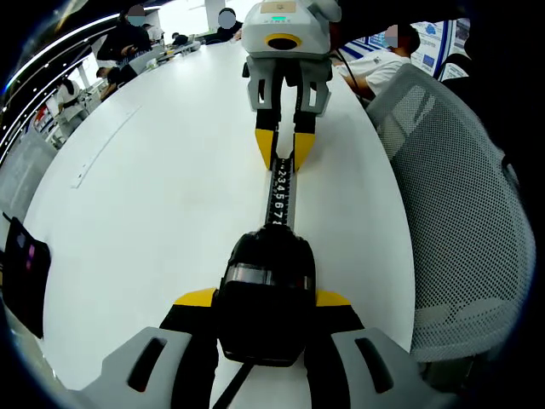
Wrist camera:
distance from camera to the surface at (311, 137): 6.9 in.
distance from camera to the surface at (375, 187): 7.8 in.
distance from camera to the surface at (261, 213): 7.2 in.
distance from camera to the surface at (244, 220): 7.1 in.
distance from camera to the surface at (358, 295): 5.4 in.
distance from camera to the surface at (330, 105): 11.9 in.
